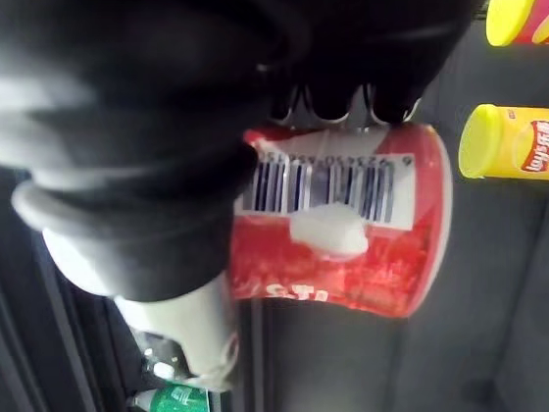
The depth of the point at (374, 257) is 0.08 m.
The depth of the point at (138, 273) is 0.06 m.
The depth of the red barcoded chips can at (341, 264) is 0.09 m.
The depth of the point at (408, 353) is 0.54 m.
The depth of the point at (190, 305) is 0.07 m.
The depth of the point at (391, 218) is 0.09 m.
